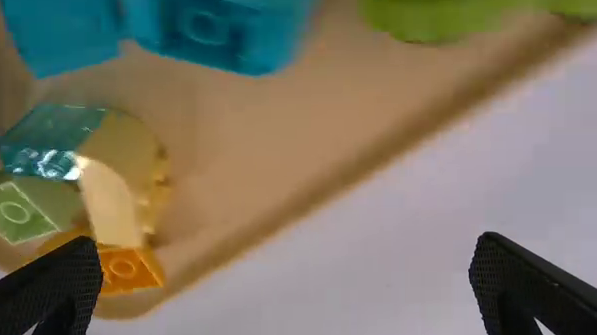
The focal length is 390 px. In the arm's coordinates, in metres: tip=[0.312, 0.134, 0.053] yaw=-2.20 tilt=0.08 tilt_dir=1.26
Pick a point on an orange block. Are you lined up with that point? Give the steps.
Orange block: pixel (129, 271)
Spot straight below the gripper: (300, 114)
Offset right in the picture ≈ -0.083 m
Offset up in the picture ≈ -0.081 m
Picture right, in the arm's axes = (cos(yaw), sin(yaw)) = (cos(-2.20), sin(-2.20)) = (-0.589, -0.808)
Picture up, in the arm's axes = (-sin(yaw), cos(yaw)) = (0.808, -0.589)
Move = offset right · picture right + offset up · picture up = -0.083 · (-0.589, -0.808) + (-0.081) · (0.808, -0.589) = (-0.017, 0.115) m
Goal = tip + move = (0.312, 0.134) + (-0.017, 0.115) = (0.295, 0.249) m
Length of the move = √((-0.017)² + 0.115²) = 0.116 m
Lined up (within 0.02 m)? 0.116 ≥ 0.02, so no
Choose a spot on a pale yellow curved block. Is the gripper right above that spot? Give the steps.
Pale yellow curved block: pixel (118, 173)
Spot straight below the gripper: (300, 114)
Offset right in the picture ≈ -0.067 m
Offset up in the picture ≈ -0.012 m
Picture right, in the arm's axes = (cos(yaw), sin(yaw)) = (cos(-2.20), sin(-2.20)) = (-0.589, -0.808)
Picture up, in the arm's axes = (-sin(yaw), cos(yaw)) = (0.808, -0.589)
Move = offset right · picture right + offset up · picture up = -0.067 · (-0.589, -0.808) + (-0.012) · (0.808, -0.589) = (0.030, 0.061) m
Goal = tip + move = (0.312, 0.134) + (0.030, 0.061) = (0.342, 0.195) m
Length of the move = √(0.030² + 0.061²) = 0.068 m
Lined up (within 0.02 m)? 0.068 ≥ 0.02, so no
